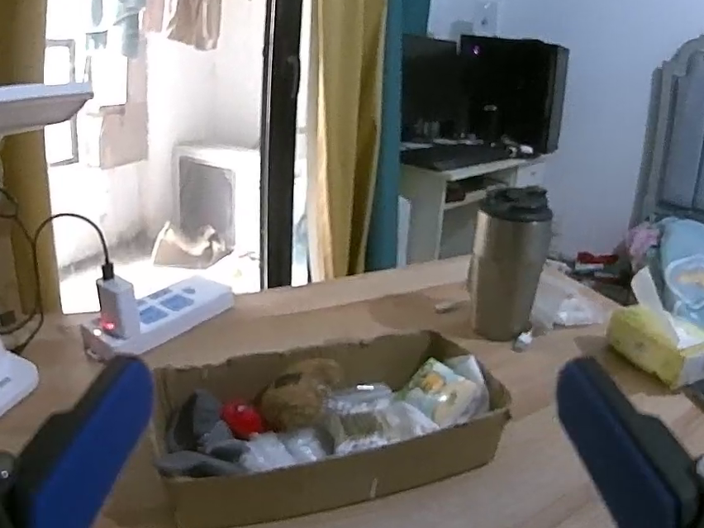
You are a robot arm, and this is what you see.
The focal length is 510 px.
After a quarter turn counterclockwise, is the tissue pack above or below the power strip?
above
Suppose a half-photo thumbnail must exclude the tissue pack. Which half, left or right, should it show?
left
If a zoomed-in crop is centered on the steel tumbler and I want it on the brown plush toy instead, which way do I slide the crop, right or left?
left
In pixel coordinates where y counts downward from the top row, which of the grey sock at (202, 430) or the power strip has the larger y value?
the grey sock
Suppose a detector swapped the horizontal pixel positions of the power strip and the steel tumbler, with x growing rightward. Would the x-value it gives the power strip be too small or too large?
too large
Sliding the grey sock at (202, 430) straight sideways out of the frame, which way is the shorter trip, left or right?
left
